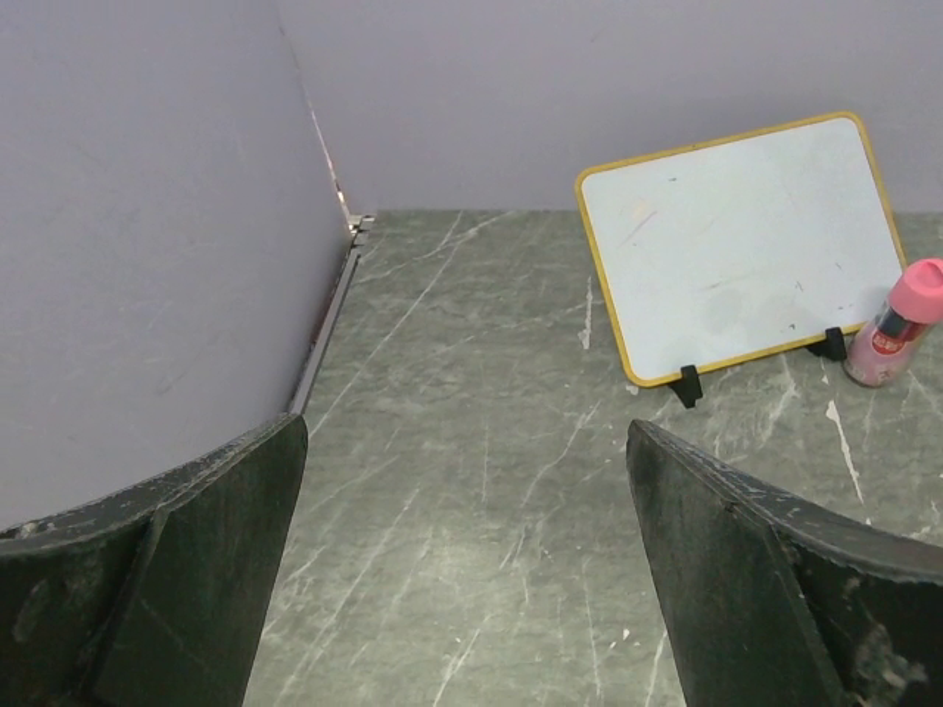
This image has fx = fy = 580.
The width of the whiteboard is 21.1cm.
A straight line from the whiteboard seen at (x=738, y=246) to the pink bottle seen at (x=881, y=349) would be 15.0cm long.
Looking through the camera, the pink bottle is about 49.5cm away.
